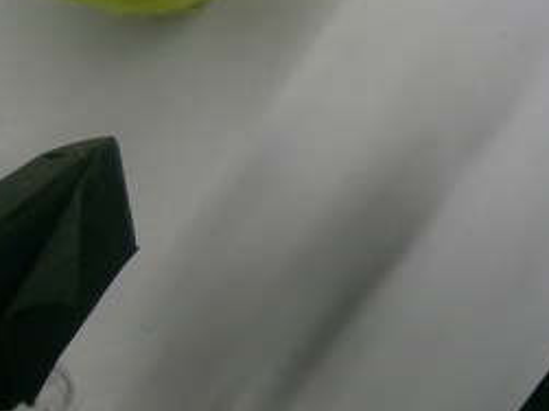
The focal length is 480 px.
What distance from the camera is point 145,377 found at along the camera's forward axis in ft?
0.473

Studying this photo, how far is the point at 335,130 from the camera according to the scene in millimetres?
129

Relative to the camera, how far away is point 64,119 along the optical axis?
0.129 metres

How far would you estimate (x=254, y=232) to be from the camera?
0.443ft

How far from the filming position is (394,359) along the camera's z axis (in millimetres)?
143

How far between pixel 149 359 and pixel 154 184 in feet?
0.166

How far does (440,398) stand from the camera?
0.146 meters

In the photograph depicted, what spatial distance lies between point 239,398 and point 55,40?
11.0cm

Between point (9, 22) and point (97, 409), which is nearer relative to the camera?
point (9, 22)

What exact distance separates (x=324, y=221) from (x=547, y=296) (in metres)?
0.075

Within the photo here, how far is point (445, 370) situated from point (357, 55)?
0.099 metres

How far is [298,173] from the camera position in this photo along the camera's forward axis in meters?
0.131

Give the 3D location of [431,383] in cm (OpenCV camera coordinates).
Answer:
(4.9, 5.6, 14.5)

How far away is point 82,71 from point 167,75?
21 mm

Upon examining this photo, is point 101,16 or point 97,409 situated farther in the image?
point 97,409

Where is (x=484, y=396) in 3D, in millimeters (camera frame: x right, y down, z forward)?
(67, 61, 146)

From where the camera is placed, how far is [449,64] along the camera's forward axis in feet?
0.408

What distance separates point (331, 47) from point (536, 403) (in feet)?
0.426

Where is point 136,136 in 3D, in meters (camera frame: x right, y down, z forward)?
(-0.035, -0.018, 0.129)

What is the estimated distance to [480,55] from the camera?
4.88 inches

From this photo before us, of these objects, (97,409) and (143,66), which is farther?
(97,409)
